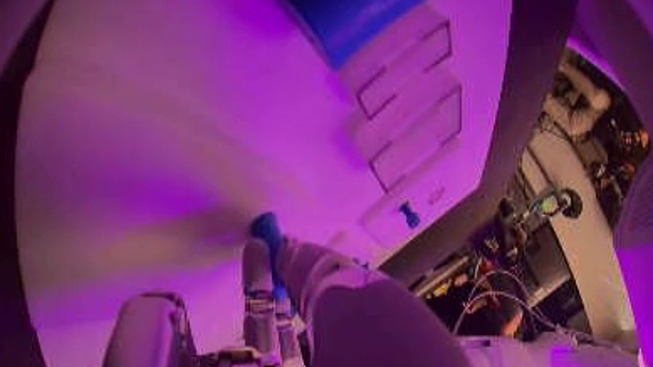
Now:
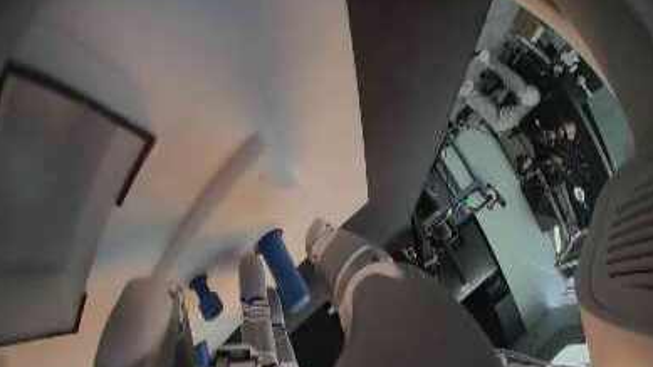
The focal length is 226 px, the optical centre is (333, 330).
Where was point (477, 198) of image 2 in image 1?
[552, 203]
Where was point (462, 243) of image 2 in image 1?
[537, 248]
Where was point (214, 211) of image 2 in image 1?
[429, 163]
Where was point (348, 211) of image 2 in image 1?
[466, 190]
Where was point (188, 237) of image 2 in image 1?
[416, 172]
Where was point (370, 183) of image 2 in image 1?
[480, 169]
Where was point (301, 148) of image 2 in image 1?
[465, 143]
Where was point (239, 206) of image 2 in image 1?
[435, 166]
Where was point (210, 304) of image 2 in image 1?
[412, 216]
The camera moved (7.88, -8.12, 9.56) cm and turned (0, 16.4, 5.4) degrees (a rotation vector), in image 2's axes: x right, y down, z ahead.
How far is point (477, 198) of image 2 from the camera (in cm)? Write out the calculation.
Same point in image 1: (552, 203)
Lens distortion: too large to triangulate
Depth ~ 114.0 cm
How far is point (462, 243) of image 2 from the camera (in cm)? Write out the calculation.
Same point in image 1: (537, 248)
Lens distortion: too large to triangulate
Depth ~ 127.2 cm
